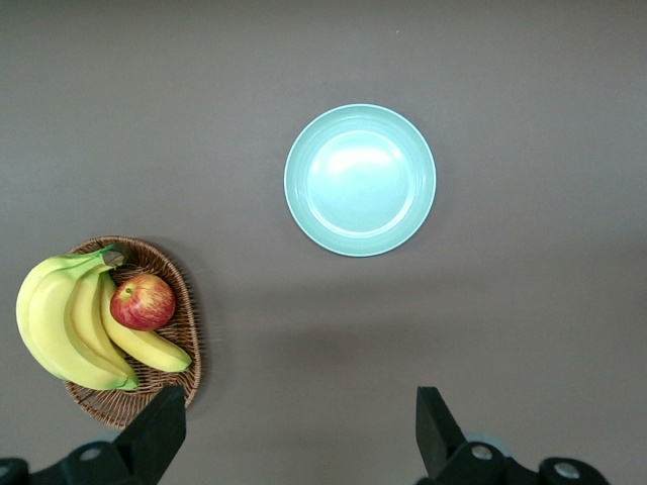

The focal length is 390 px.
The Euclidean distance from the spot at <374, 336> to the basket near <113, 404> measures 15.6 in.
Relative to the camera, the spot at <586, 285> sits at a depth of 21.1 in.
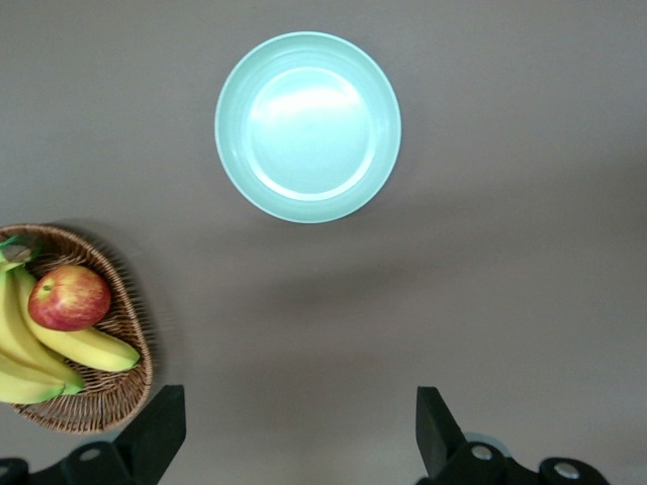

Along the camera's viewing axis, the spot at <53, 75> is 16.8 in out.
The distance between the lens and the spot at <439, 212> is 18.3 in.
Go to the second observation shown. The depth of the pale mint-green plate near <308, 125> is 17.2 in.
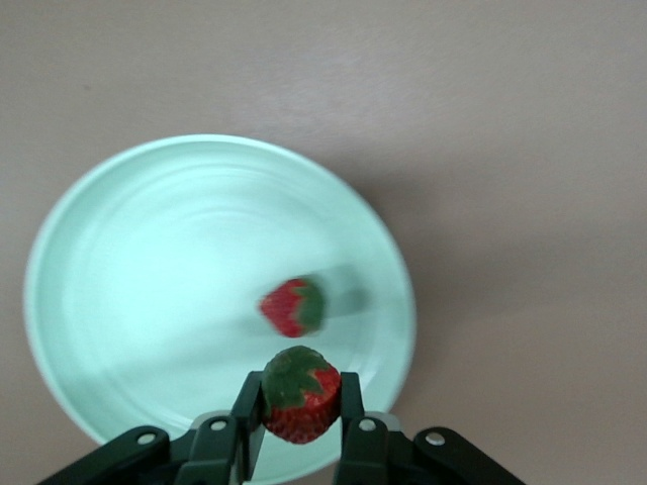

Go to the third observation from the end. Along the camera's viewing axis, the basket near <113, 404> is 22.5 in out.
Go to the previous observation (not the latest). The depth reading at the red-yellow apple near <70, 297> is 16.4 in.
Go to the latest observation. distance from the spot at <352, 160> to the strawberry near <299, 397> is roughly 4.9 in
